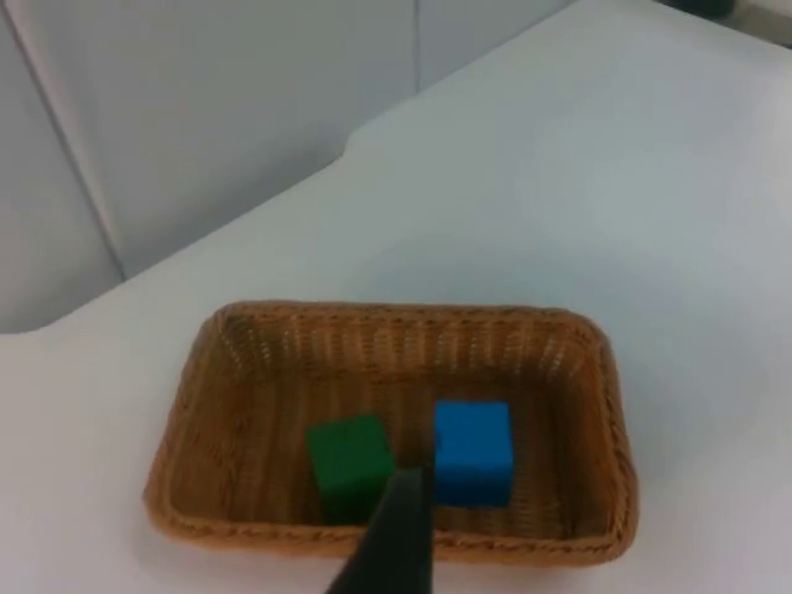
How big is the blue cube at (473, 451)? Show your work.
Real span ≈ 6.9 cm
Opposite edges: (473, 402), (473, 506)
Span in the image = 506 − 402 = 104 px
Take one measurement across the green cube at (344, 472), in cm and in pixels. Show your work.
Real span ≈ 4.9 cm
Opposite edges: (317, 479), (394, 461)
Span in the image = √((394 − 317)² + (479 − 461)²) = 79 px
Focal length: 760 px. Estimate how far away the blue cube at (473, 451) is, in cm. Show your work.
Depth = focal length × real span / span in the image = 760 × 6.9 / 104 = 50.4 cm
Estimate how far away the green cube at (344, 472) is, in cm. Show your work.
Depth = focal length × real span / span in the image = 760 × 4.9 / 79 = 47.1 cm
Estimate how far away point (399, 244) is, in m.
0.712
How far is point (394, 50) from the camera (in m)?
0.824
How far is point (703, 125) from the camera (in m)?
0.832
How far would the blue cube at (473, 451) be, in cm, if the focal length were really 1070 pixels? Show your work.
Depth = focal length × real span / span in the image = 1070 × 6.9 / 104 = 71.0 cm
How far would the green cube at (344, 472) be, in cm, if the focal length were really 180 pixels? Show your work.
Depth = focal length × real span / span in the image = 180 × 4.9 / 79 = 11.2 cm
